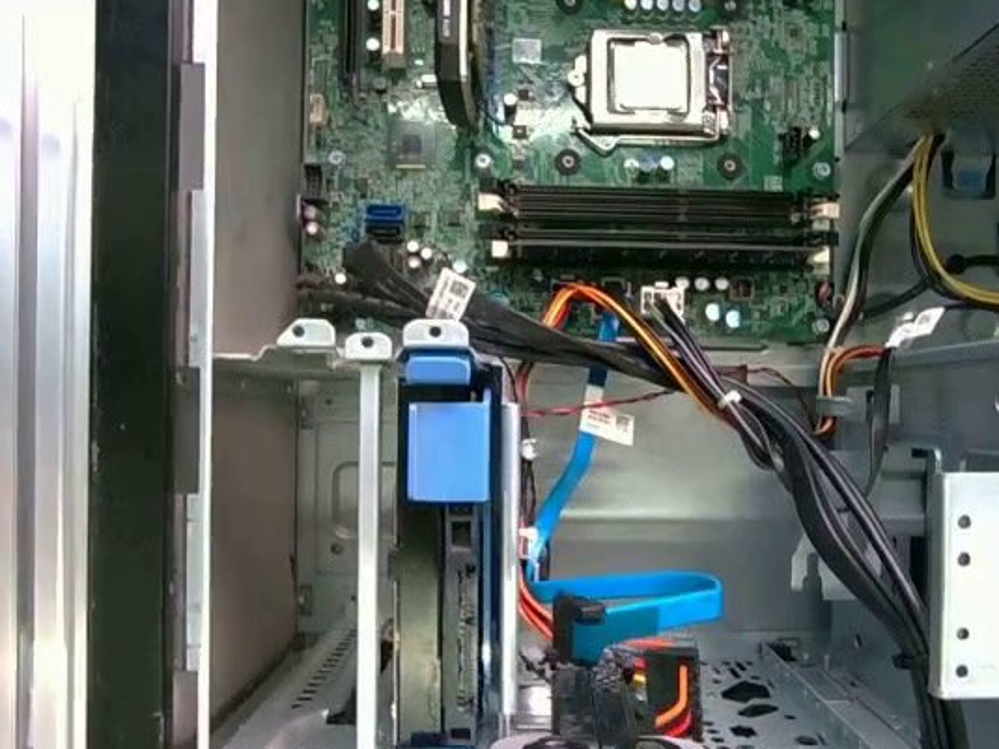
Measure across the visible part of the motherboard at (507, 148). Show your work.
Actual size: about 24.3 cm
Edge pixels: (305, 148), (833, 148)
Size in the image = 833 - 305 = 528 px
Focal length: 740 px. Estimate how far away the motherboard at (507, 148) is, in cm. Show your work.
Depth = focal length * actual size / size in the image = 740 * 24.3 / 528 = 34.1 cm
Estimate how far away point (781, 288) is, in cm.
34.2
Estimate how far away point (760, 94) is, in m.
0.341
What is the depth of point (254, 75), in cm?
27.7
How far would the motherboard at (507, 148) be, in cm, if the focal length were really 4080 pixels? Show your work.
Depth = focal length * actual size / size in the image = 4080 * 24.3 / 528 = 187.8 cm
